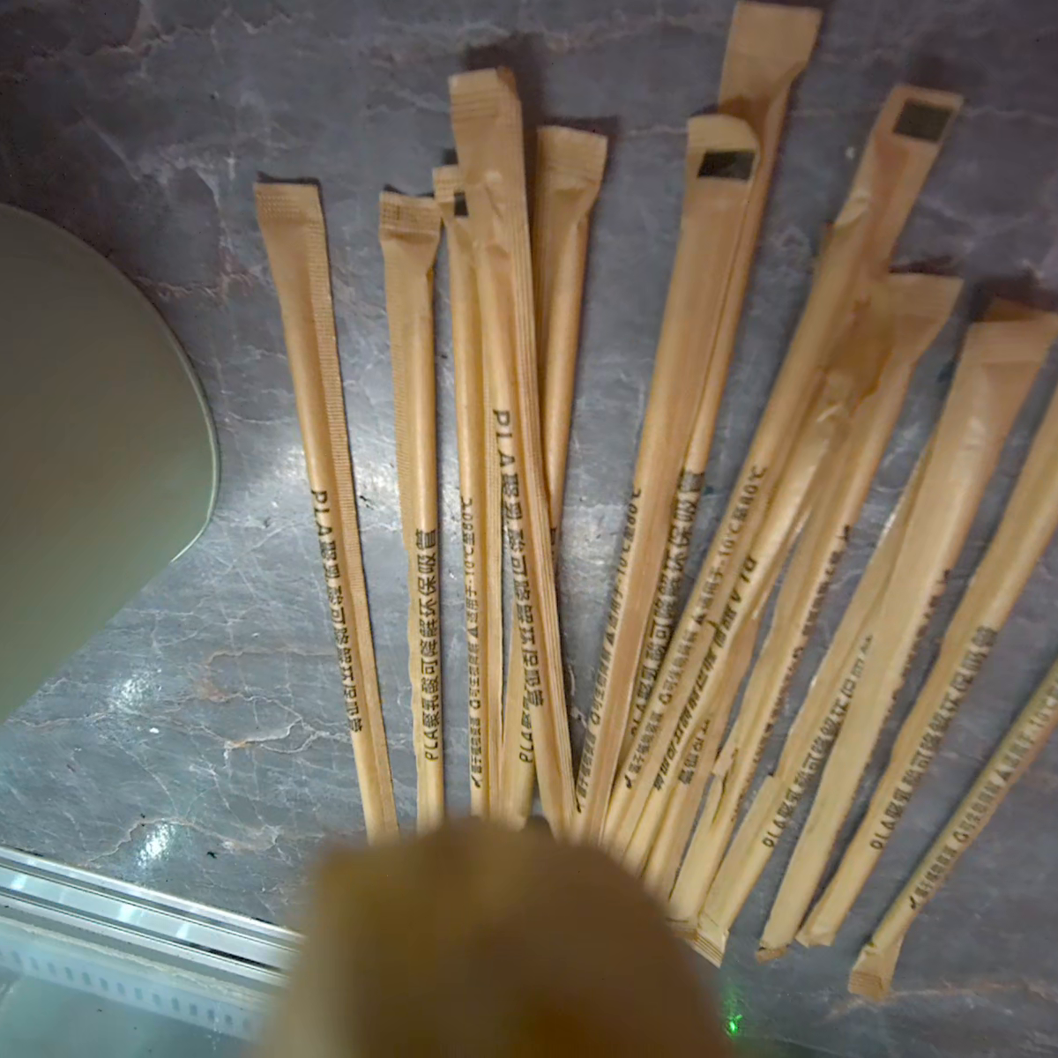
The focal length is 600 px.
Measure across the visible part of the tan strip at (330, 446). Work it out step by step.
True span: about 20.7 cm
Edges: (284, 183), (395, 812)
Span in pixels = sqrt((395 - 284)^2 + (812 - 183)^2) = 639 px
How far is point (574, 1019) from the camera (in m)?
0.06
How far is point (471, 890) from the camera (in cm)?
7.8
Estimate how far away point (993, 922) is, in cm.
22.1
